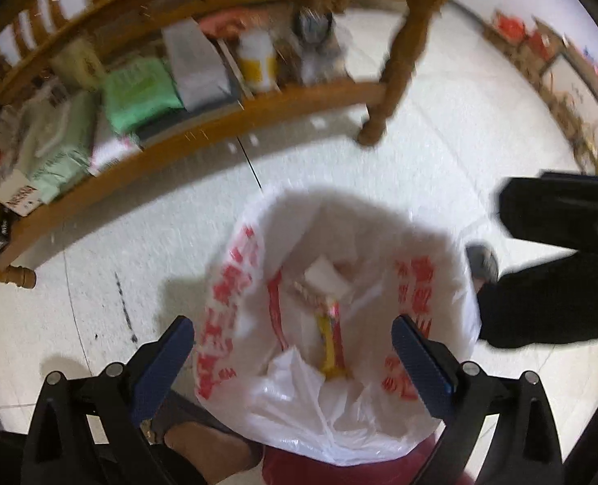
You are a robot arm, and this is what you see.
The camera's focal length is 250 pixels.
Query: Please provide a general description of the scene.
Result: The view looks down at a pale tiled floor, with two dark gripper fingers with blue pads at the lower edge. Between them is an open container lined with material bearing red lettering, holding a few small discarded items. Above it, a piece of wooden furniture with turned legs holds assorted packets and containers.
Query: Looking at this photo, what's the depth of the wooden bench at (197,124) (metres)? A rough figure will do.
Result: ~0.28 meters
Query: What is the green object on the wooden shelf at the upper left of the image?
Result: A green plastic packet
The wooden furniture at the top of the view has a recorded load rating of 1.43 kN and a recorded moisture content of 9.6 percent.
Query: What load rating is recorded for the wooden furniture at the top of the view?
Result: The recorded load rating of the wooden furniture is 1.43 kN.
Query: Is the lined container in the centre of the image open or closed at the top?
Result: Open
